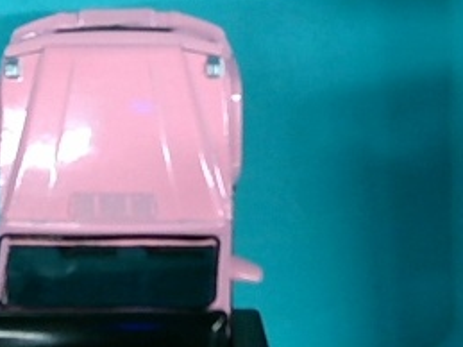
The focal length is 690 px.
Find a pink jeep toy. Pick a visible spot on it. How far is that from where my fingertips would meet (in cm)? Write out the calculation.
Where the fingertips would meet: at (125, 346), depth: about 16.4 cm
Pink jeep toy: at (117, 104), depth: about 14.9 cm
Ahead = object depth - fingertip depth = 14.9 - 16.4 = -1.5 cm
Right of the fingertips: about -0.1 cm
Down from the fingertips: about -5.7 cm
Total distance = sqrt(ahead^2 + right^2 + down^2) = sqrt((-1.5)^2 + (-0.1)^2 + (-5.7)^2) = 5.9 cm
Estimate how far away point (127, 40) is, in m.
0.152
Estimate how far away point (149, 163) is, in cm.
14.7
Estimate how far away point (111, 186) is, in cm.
14.6
